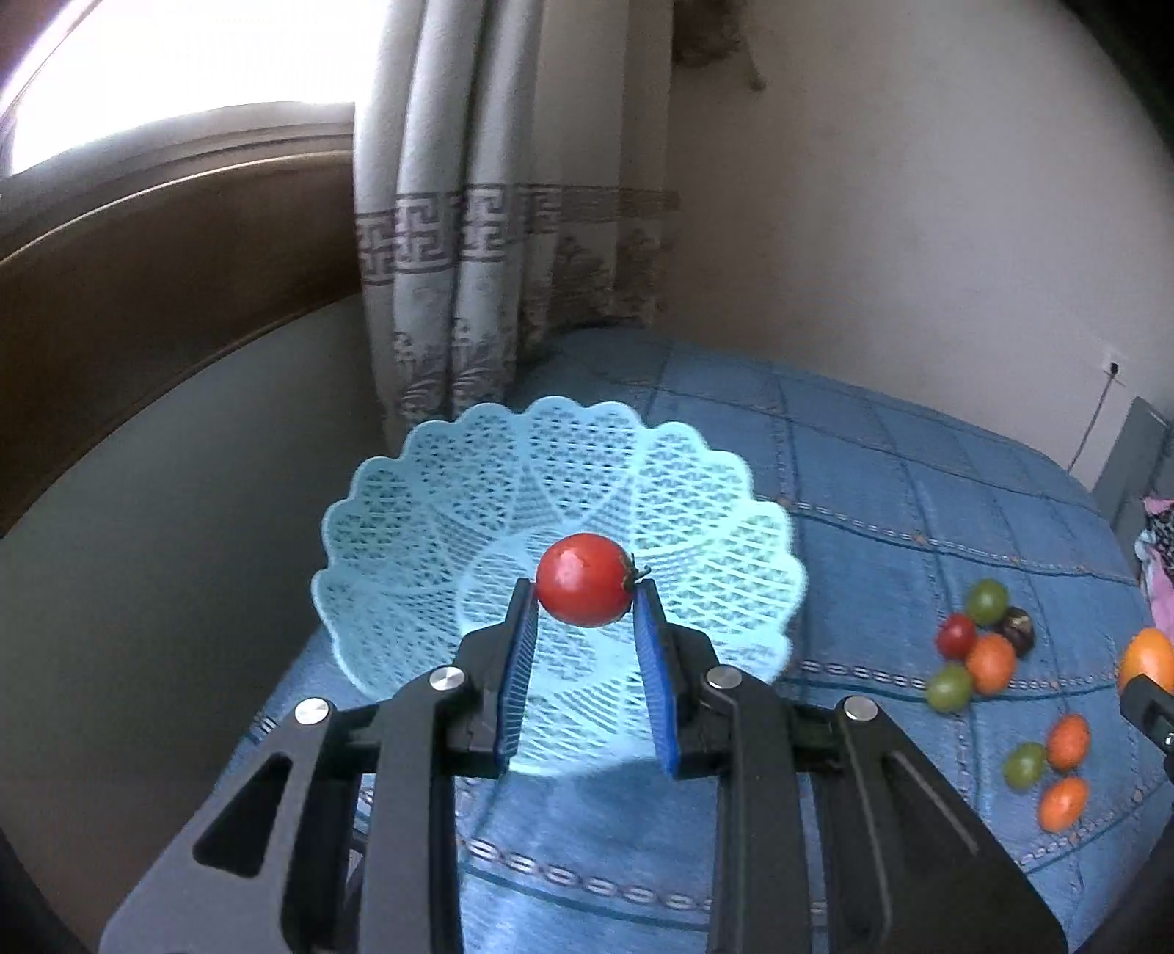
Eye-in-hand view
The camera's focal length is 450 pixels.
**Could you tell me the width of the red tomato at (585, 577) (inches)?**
1.0 in, roughly.

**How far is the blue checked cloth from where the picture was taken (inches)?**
It's 12.3 in away.

